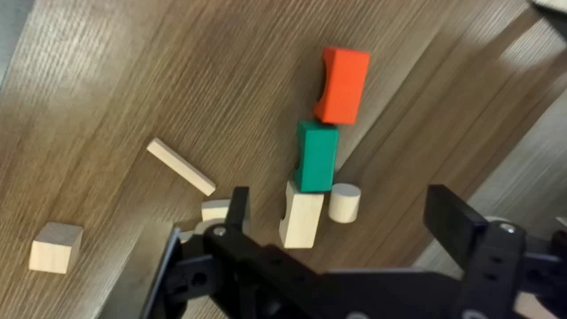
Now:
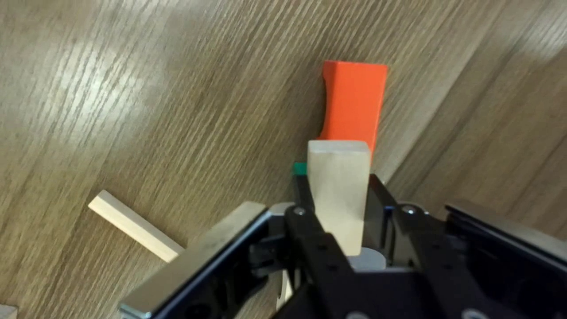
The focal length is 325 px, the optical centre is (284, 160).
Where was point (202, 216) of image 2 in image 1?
[228, 159]
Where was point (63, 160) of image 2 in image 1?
[126, 114]
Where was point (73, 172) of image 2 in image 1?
[134, 123]
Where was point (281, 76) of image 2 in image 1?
[292, 56]
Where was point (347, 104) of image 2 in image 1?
[341, 80]
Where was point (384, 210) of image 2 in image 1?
on the gripper
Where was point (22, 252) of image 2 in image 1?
[90, 184]
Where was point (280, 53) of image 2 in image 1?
[293, 39]
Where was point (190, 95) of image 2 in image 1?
[225, 67]
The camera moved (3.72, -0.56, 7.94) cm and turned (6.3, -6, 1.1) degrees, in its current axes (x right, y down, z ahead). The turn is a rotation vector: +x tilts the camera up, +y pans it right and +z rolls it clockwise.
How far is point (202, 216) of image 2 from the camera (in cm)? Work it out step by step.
Match in image 1: (228, 159)
Lens distortion: small
Without the rotation = (228, 159) rotated by (-6.3, 6, -1.1) degrees = (263, 195)
Parallax in x = 263 − 202 = 61 px
Pixels from centre = 263 − 284 = -21 px
Depth = (focal length × move right − pixels from centre × move ahead) / parallax = (325 × 3.72 − (-21) × 7.94) / 61 = (1209 − (-166.74)) / 61 = 1375.74 / 61 = 22.6 cm
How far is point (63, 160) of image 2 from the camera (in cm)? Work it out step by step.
Match in image 1: (126, 114)
Lens distortion: small
Without the rotation = (126, 114) rotated by (-6.3, 6, -1.1) degrees = (167, 154)
Parallax in x = 167 − 63 = 104 px
Pixels from centre = 167 − 284 = -117 px
Depth = (focal length × move right − pixels from centre × move ahead) / parallax = (325 × 3.72 − (-117) × 7.94) / 104 = (1209 − (-928.98)) / 104 = 2137.98 / 104 = 20.6 cm
